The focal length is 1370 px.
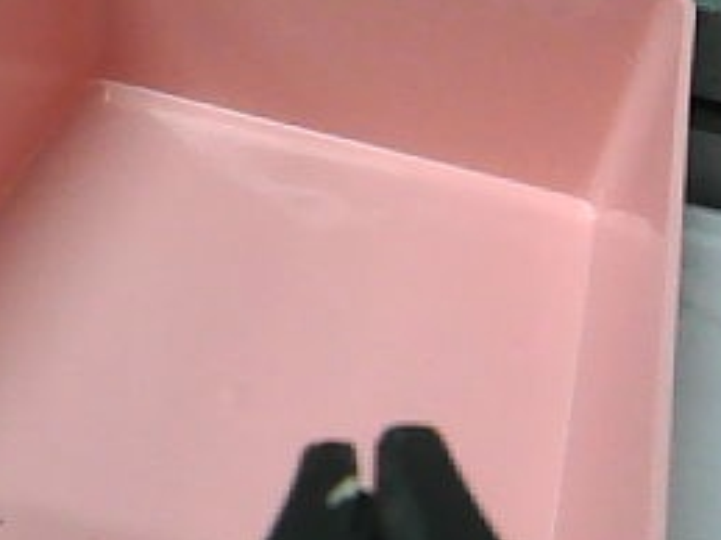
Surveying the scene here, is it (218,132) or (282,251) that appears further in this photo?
(218,132)

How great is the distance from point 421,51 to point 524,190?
0.072 meters

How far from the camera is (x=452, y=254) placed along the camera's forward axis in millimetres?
509

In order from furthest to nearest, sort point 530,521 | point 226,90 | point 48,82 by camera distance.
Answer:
point 226,90
point 48,82
point 530,521

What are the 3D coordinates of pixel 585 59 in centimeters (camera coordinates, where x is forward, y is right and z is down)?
(50.8, 8.4, -7.9)

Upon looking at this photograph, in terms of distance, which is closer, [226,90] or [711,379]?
[711,379]

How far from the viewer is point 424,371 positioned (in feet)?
1.525

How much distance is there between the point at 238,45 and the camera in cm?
53.2

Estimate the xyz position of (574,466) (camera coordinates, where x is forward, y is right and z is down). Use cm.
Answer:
(42.7, 6.6, 6.0)

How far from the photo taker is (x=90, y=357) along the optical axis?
1.463ft

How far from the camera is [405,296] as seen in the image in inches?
19.26

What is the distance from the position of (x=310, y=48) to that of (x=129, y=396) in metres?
0.163

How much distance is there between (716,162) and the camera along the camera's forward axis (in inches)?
21.74

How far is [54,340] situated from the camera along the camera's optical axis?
44.8cm

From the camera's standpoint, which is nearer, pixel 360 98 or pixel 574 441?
pixel 574 441

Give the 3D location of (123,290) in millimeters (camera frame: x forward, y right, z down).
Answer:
(470, -81, 7)

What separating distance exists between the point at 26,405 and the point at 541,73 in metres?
0.224

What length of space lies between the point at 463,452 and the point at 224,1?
0.652ft

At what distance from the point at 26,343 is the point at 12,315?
1.3 cm

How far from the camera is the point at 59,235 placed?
0.486 meters

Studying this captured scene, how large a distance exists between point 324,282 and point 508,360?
0.070 meters

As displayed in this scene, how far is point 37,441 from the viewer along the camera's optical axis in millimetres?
419

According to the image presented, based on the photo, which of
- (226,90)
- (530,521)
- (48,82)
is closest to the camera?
(530,521)
